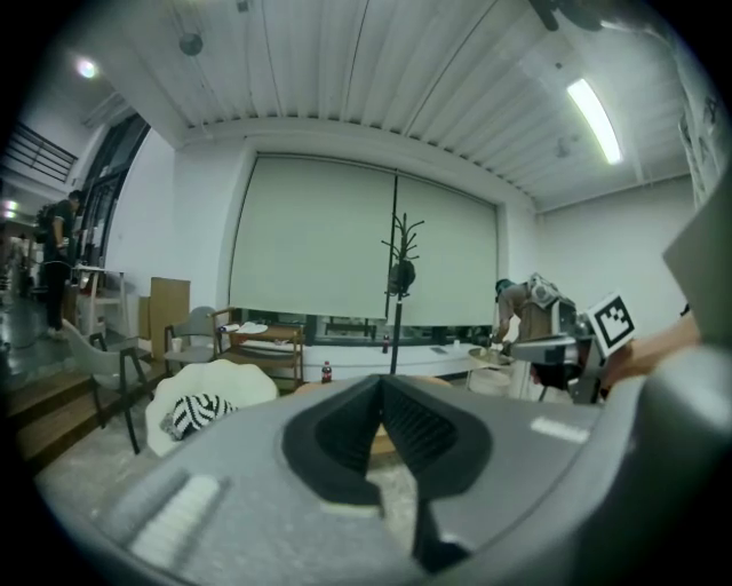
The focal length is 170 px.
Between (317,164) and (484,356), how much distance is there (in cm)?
278.3

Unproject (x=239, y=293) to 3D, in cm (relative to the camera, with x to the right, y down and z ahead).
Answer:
(-137.6, 7.0, 150.6)

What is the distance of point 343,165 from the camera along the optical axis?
174.6 centimetres

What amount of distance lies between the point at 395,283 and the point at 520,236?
92.31 inches

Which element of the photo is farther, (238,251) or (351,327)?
(351,327)

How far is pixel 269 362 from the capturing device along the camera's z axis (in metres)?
1.120

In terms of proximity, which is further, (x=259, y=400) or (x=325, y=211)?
(x=325, y=211)

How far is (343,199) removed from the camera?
1.751 metres

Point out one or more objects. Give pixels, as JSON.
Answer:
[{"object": "tabletop", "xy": [315, 388]}]

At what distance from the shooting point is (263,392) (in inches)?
33.44

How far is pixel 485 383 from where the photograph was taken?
145.0cm

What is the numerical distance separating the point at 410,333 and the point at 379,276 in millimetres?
841

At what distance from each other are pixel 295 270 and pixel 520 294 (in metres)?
2.034

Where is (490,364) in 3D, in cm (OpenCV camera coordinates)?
(110.9, 74.5, 138.5)

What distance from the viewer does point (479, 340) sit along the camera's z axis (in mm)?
2069

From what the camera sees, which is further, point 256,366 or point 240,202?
point 240,202

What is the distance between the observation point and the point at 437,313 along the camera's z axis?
1995mm

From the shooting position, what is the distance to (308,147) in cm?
152.7
